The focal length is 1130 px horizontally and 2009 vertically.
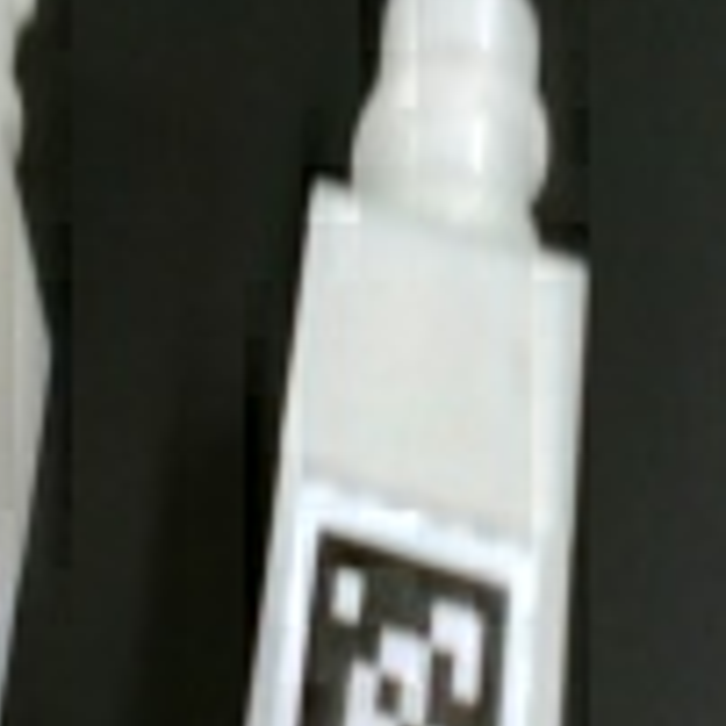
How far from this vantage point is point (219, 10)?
15.8cm

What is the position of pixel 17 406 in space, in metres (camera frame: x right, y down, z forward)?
(-0.040, 0.003, 0.133)

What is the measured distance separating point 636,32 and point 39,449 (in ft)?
0.288

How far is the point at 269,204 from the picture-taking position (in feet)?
0.497

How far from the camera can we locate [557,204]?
0.510ft

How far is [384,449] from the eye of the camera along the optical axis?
4.45 inches

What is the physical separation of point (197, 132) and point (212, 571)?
35 mm

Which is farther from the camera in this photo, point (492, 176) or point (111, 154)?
point (111, 154)

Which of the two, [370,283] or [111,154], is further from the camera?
[111,154]

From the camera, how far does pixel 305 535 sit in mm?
111

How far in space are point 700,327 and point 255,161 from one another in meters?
0.061

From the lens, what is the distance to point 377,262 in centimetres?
11.7

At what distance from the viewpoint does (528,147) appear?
129 millimetres

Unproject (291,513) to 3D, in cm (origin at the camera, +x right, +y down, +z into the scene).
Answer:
(-0.7, 0.8, 11.1)

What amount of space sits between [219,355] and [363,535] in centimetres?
4.1

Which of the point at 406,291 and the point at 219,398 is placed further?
the point at 219,398

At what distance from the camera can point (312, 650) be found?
10.8 cm

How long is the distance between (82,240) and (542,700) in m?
0.072

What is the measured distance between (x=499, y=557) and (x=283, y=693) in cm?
2.3

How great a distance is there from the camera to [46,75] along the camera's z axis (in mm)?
153

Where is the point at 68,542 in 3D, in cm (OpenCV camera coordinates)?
(-3.6, 1.2, 13.9)
